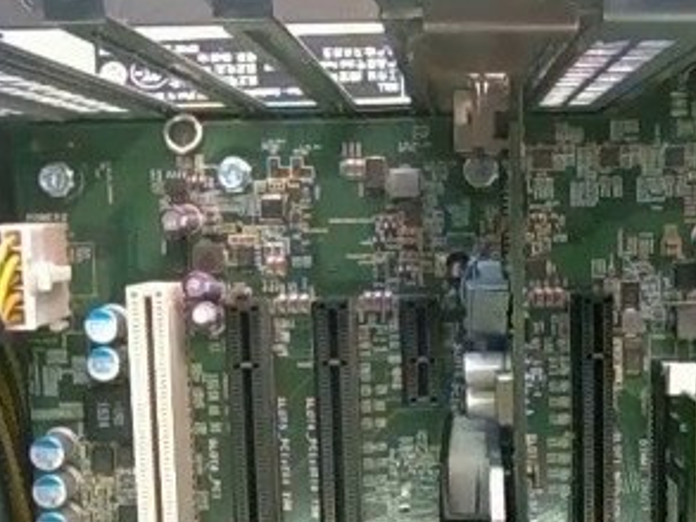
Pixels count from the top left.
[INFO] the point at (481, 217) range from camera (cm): 22.2
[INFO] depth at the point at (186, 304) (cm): 22.7
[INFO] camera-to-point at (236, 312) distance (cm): 22.6
